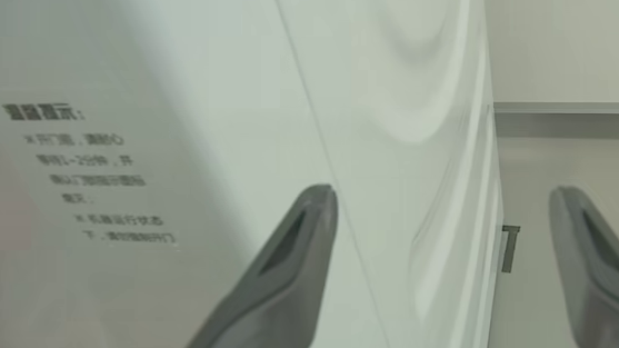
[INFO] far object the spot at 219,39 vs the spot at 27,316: the spot at 27,316
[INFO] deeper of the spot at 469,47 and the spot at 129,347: the spot at 469,47
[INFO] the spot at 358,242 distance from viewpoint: 22.7 centimeters
